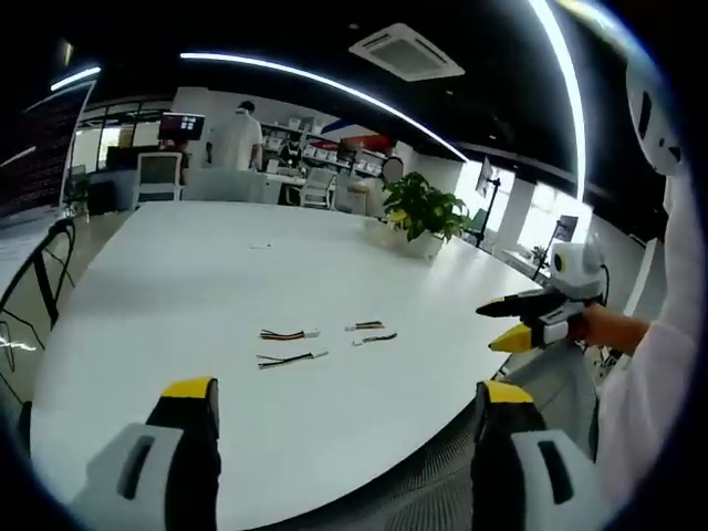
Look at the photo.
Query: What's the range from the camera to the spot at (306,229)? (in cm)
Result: 87.1
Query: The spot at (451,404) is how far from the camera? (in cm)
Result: 27.9
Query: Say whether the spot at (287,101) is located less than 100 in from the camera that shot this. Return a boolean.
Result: false
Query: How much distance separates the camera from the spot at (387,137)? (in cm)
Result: 575.4
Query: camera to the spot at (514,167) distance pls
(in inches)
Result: 158.6
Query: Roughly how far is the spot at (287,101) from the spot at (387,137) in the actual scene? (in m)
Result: 2.960
